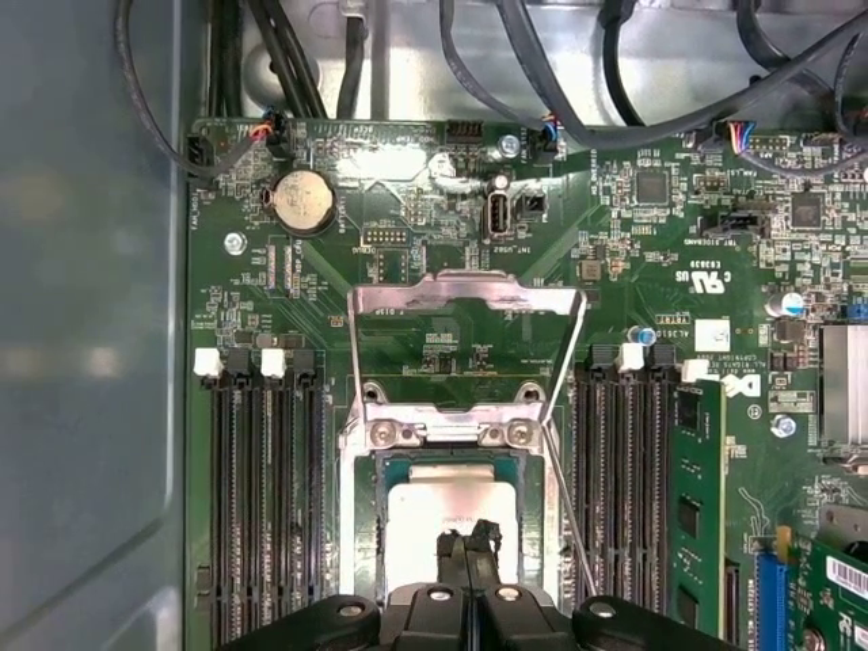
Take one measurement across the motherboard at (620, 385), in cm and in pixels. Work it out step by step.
Physical size ~ 23.0 cm
Opposite edges: (189, 384), (859, 386)
Size in the image = sqrt((859 - 189)**2 + (386 - 384)**2) = 670 px
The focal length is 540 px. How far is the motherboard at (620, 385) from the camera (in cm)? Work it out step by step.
Depth = focal length * physical size / size in the image = 540 * 23.0 / 670 = 18.5 cm
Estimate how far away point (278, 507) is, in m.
0.18
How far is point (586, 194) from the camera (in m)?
0.19
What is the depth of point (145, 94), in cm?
15.8
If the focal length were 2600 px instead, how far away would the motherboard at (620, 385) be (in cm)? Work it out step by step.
Depth = focal length * physical size / size in the image = 2600 * 23.0 / 670 = 89.3 cm
